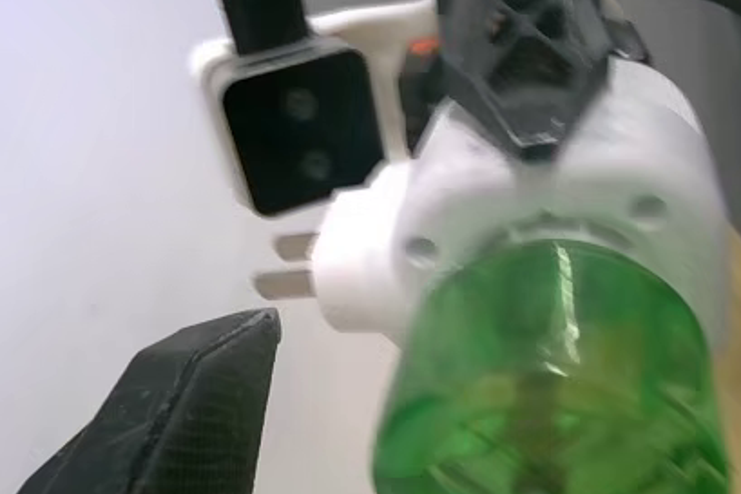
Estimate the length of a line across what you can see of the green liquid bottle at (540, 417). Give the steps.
Physical size ≈ 4.3 cm
Edges: (384, 417), (716, 417)
Size in the image = 716 - 384 = 332 px
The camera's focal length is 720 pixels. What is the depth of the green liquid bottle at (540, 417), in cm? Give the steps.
Depth = focal length × physical size / size in the image = 720 × 4.3 / 332 = 9.3 cm
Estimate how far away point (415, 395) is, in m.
0.094
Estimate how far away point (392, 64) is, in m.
0.184
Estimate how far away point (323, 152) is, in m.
0.186
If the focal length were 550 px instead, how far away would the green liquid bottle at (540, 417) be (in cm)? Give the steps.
Depth = focal length × physical size / size in the image = 550 × 4.3 / 332 = 7.1 cm
